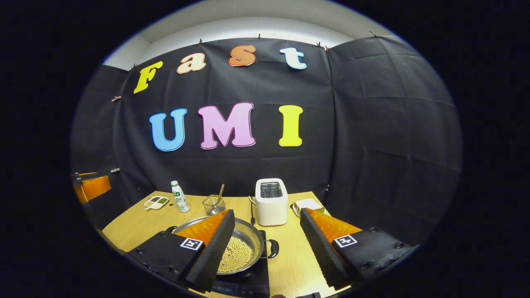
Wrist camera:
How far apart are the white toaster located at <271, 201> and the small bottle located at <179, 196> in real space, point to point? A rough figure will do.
The distance is about 50 cm.

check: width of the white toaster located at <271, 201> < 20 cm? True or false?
True

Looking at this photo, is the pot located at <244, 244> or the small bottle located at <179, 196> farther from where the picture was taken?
The small bottle sits farther back.

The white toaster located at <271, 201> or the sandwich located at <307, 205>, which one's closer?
The nearer one is the white toaster.

